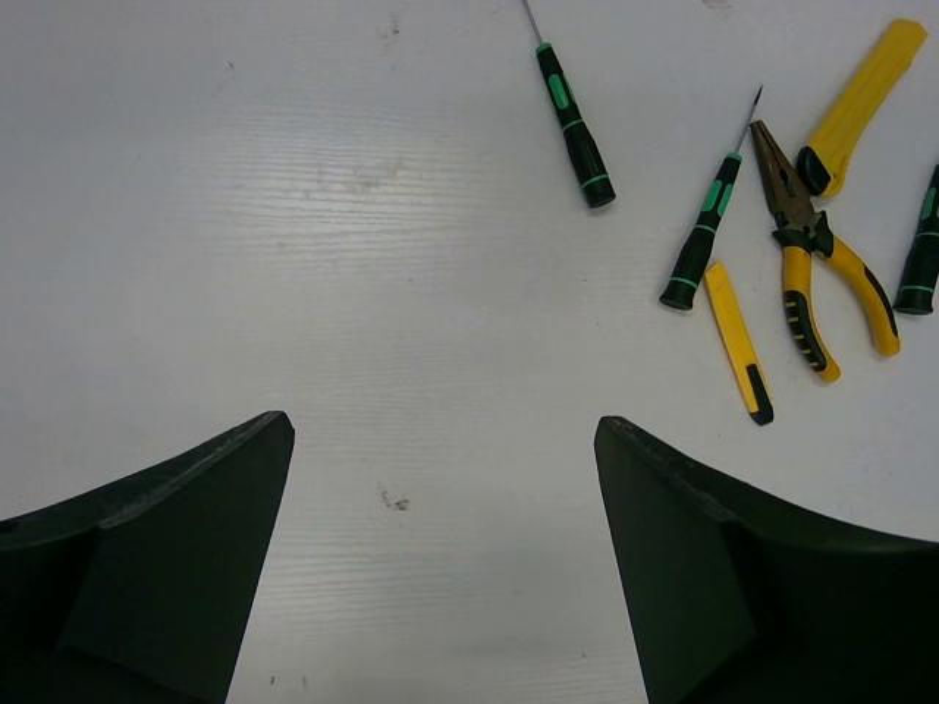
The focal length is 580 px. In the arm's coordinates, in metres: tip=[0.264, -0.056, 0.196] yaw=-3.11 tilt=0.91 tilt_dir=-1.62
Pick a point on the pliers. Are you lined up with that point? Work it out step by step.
Pliers: pixel (803, 235)
Where the gripper would land, going straight down: (423, 398)
Error right in the picture ≈ 0.222 m
Error up in the picture ≈ 0.096 m
Picture right, in the arm's axes = (cos(yaw), sin(yaw)) = (cos(-3.11), sin(-3.11)) = (-1.000, -0.032)
Picture up, in the arm's axes = (-sin(yaw), cos(yaw)) = (0.032, -1.000)
Move = error right · picture right + error up · picture up = 0.222 · (-1.000, -0.032) + 0.096 · (0.032, -1.000) = (-0.219, -0.103) m
Goal = tip + move = (0.264, -0.056) + (-0.219, -0.103) = (0.045, -0.159) m
Distance to move = √((-0.219)² + (-0.103)²) = 0.242 m
Lined up (within 0.02 m)? 0.242 ≥ 0.02, so no
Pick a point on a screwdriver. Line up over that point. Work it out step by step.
Screwdriver: pixel (594, 182)
Where the gripper would land, going straight down: (423, 398)
Error right in the picture ≈ 0.095 m
Error up in the picture ≈ 0.122 m
Picture right, in the arm's axes = (cos(yaw), sin(yaw)) = (cos(-3.11), sin(-3.11)) = (-1.000, -0.032)
Picture up, in the arm's axes = (-sin(yaw), cos(yaw)) = (0.032, -1.000)
Move = error right · picture right + error up · picture up = 0.095 · (-1.000, -0.032) + 0.122 · (0.032, -1.000) = (-0.091, -0.125) m
Goal = tip + move = (0.264, -0.056) + (-0.091, -0.125) = (0.173, -0.181) m
Distance to move = √((-0.091)² + (-0.125)²) = 0.155 m
Lined up before moving (within 0.02 m)? 0.155 ≥ 0.02, so no
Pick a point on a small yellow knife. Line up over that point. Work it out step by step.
Small yellow knife: pixel (823, 162)
Where the gripper would land, going straight down: (423, 398)
Error right in the picture ≈ 0.235 m
Error up in the picture ≈ 0.140 m
Picture right, in the arm's axes = (cos(yaw), sin(yaw)) = (cos(-3.11), sin(-3.11)) = (-1.000, -0.032)
Picture up, in the arm's axes = (-sin(yaw), cos(yaw)) = (0.032, -1.000)
Move = error right · picture right + error up · picture up = 0.235 · (-1.000, -0.032) + 0.140 · (0.032, -1.000) = (-0.231, -0.148) m
Goal = tip + move = (0.264, -0.056) + (-0.231, -0.148) = (0.033, -0.204) m
Distance to move = √((-0.231)² + (-0.148)²) = 0.274 m
Lined up before moving (within 0.02 m)? 0.274 ≥ 0.02, so no
